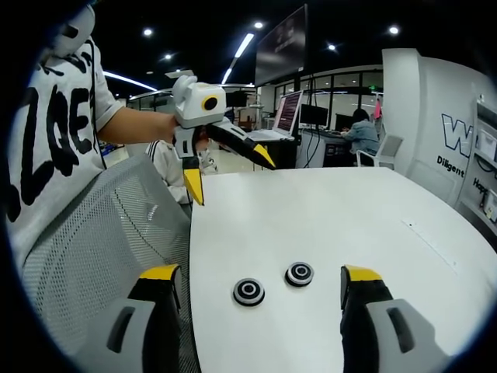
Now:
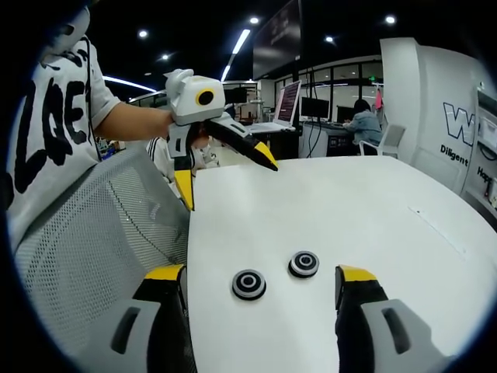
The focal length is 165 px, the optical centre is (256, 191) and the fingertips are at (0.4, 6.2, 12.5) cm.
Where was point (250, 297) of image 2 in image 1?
[250, 303]
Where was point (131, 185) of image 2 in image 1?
[134, 191]
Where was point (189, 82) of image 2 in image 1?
[195, 89]
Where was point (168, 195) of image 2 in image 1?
[167, 199]
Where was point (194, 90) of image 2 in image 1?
[200, 96]
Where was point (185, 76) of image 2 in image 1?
[191, 82]
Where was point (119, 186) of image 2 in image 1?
[123, 192]
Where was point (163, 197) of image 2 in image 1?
[163, 201]
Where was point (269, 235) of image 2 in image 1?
[267, 245]
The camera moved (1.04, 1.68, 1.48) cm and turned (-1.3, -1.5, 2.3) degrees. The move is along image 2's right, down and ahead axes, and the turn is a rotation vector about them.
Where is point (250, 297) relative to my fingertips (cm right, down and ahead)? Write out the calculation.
Same point in image 1: (250, 303)
Lens distortion: too large to triangulate
Depth ~ 17.1 cm
Right of the camera ~ -0.7 cm
Down from the camera ~ 12.8 cm
From the fingertips = (right, down, depth) - fingertips = (-0.7, 12.8, 17.1) - (0.4, 6.2, 12.5) = (-1.1, 6.6, 4.6) cm
Between the fingers? no
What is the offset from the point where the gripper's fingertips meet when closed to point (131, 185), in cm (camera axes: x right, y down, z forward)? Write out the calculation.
Same point in image 1: (134, 191)
Lens distortion: too large to triangulate
Depth ~ 21.3 cm
Right of the camera ~ -20.4 cm
Down from the camera ~ -1.0 cm
From the fingertips = (right, down, depth) - fingertips = (-20.4, -1.0, 21.3) - (0.4, 6.2, 12.5) = (-20.8, -7.2, 8.8) cm
Between the fingers? no
